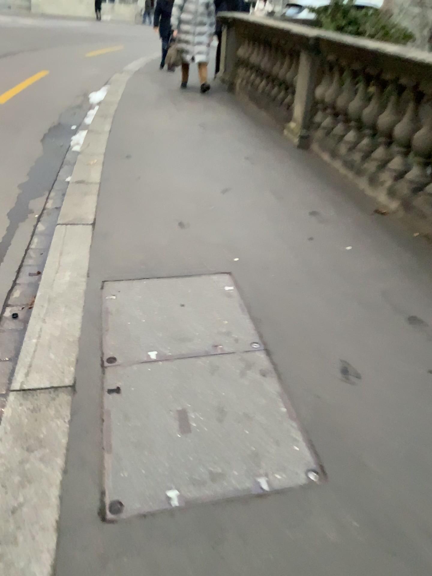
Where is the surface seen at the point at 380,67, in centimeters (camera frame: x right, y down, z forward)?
(125, -162, 359)

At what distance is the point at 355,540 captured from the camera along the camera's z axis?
139 centimetres

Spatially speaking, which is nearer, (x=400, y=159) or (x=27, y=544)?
(x=27, y=544)

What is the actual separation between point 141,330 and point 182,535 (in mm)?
1015

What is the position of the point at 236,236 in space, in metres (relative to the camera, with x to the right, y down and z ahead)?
(0.14, -0.30, 3.13)

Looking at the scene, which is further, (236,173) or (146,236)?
(236,173)

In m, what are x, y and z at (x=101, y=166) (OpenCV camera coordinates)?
(-1.00, -1.02, 4.19)

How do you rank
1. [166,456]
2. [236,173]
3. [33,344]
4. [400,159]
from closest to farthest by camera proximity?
[166,456] < [33,344] < [400,159] < [236,173]

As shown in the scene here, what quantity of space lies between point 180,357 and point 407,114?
259cm

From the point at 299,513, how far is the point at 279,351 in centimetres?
79

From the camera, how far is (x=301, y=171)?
434 centimetres

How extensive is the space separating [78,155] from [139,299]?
8.54 feet

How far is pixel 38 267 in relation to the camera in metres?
2.81

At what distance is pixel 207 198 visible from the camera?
3666mm

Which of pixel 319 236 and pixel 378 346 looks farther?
pixel 319 236

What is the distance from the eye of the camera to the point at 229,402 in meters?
1.86

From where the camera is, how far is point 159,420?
1.76m

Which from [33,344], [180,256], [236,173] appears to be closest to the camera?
[33,344]

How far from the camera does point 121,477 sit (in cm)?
155

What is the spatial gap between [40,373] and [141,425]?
1.68 feet

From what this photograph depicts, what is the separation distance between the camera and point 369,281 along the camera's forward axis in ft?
8.85

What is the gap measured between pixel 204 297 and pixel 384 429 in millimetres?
1110

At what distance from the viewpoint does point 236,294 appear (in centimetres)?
253
